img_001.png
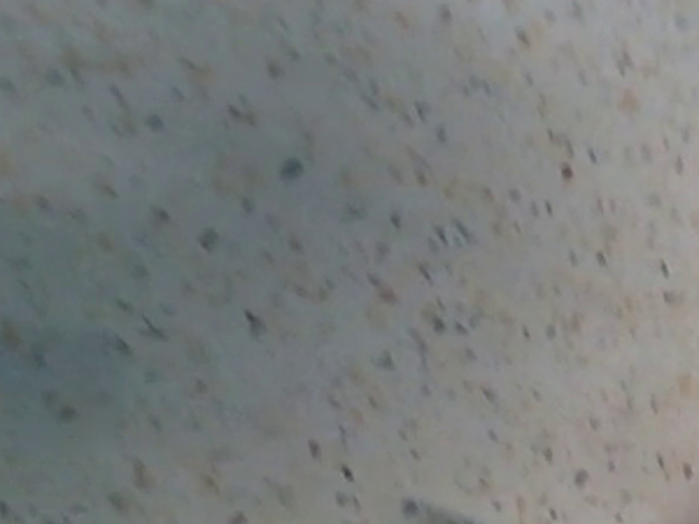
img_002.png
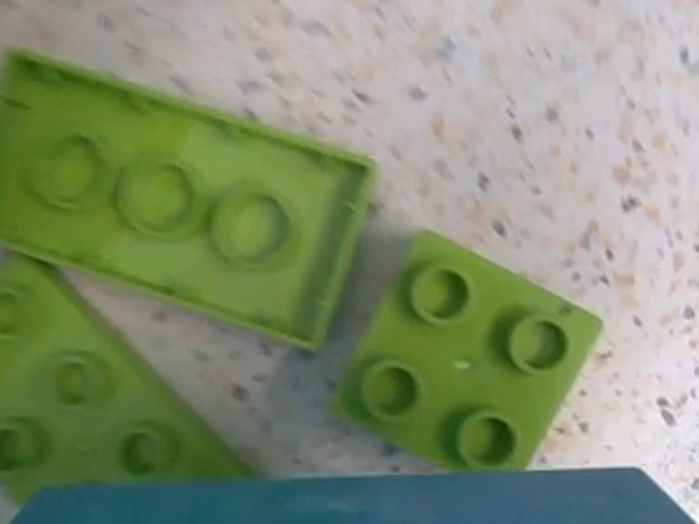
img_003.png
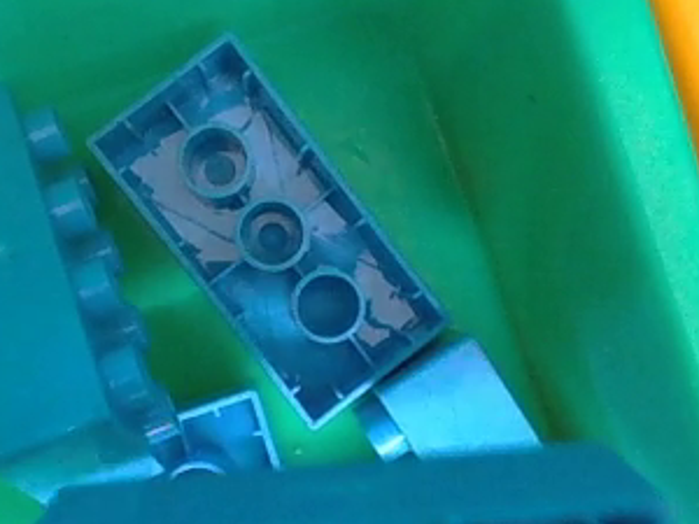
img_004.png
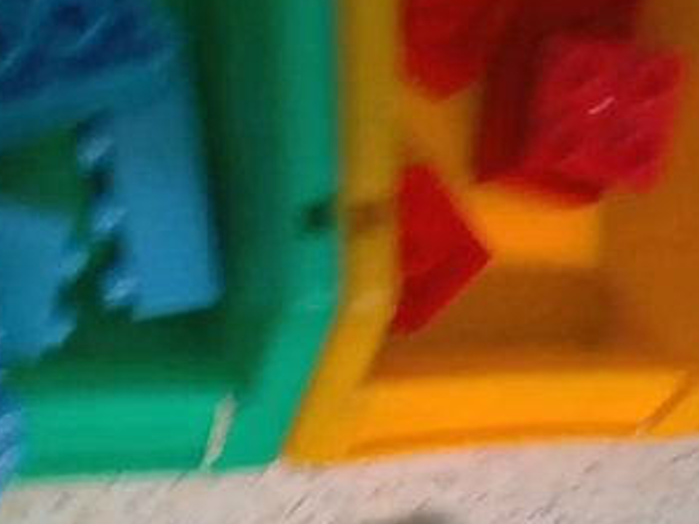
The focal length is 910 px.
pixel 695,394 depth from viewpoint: 231 mm
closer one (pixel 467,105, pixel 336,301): pixel 336,301
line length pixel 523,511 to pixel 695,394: 67 mm
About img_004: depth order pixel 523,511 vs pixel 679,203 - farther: pixel 523,511
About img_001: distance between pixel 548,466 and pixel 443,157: 59 mm
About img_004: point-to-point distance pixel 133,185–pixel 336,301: 60 mm
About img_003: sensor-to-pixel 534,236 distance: 147 mm
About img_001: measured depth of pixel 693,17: 188 mm
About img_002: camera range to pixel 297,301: 150 mm
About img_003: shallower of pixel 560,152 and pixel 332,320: pixel 560,152
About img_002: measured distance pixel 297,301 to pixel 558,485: 67 mm
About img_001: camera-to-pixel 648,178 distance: 180 mm
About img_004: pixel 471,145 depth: 262 mm
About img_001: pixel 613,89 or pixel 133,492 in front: pixel 133,492
